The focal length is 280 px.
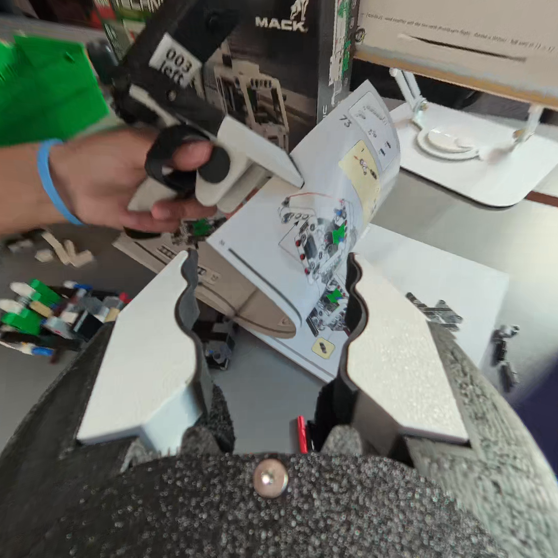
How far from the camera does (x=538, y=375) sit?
8.49 inches

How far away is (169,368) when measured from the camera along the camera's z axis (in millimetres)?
74

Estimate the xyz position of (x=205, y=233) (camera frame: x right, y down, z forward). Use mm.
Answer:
(-85, -53, 328)

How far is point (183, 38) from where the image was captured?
0.719 feet

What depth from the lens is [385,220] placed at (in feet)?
1.056

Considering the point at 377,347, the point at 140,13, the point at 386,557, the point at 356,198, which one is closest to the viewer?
the point at 386,557

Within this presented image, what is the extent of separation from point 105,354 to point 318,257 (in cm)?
14.5

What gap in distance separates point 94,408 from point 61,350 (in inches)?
10.17

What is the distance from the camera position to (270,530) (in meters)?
0.043

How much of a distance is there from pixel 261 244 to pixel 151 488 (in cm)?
14.9

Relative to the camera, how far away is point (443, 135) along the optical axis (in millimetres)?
389

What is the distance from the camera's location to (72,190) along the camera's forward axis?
0.229 meters

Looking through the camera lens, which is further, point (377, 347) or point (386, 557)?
point (377, 347)

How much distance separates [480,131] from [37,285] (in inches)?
21.50

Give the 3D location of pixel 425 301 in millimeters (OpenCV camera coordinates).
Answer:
(131, 20, 257)

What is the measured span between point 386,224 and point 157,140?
0.240 meters

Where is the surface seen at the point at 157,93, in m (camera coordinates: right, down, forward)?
(-0.079, -0.121, 0.185)

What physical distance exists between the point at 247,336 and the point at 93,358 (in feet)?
0.600

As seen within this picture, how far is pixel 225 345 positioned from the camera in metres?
0.228

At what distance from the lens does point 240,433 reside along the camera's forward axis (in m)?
0.210

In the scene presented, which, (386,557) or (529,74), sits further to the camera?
(529,74)

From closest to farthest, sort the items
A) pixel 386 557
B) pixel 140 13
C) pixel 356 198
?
pixel 386 557 → pixel 356 198 → pixel 140 13

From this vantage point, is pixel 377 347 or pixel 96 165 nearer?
pixel 377 347
